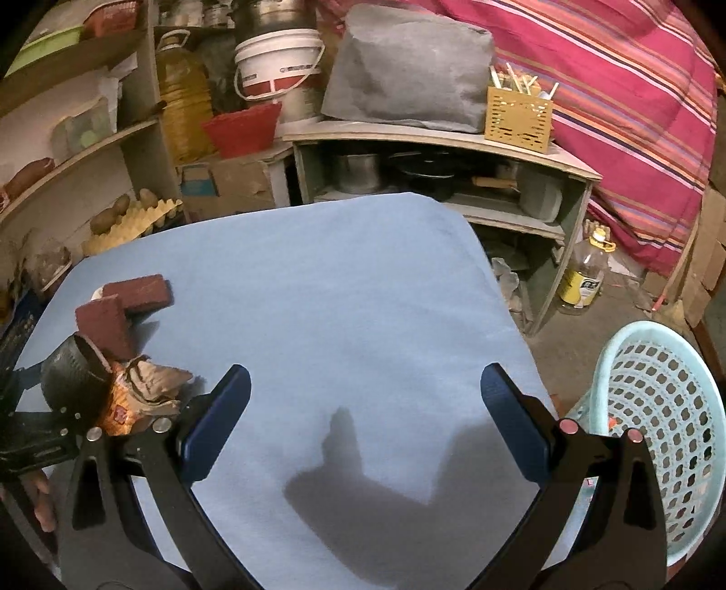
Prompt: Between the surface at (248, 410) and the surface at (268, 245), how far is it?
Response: 203 millimetres

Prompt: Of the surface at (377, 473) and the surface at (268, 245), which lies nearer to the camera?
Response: the surface at (377, 473)

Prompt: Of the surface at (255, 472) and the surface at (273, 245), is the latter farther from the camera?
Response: yes

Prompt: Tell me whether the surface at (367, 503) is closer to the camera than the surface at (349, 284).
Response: yes

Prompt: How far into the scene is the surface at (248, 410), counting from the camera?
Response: 168 millimetres

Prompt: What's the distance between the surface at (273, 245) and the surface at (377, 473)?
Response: 266 millimetres

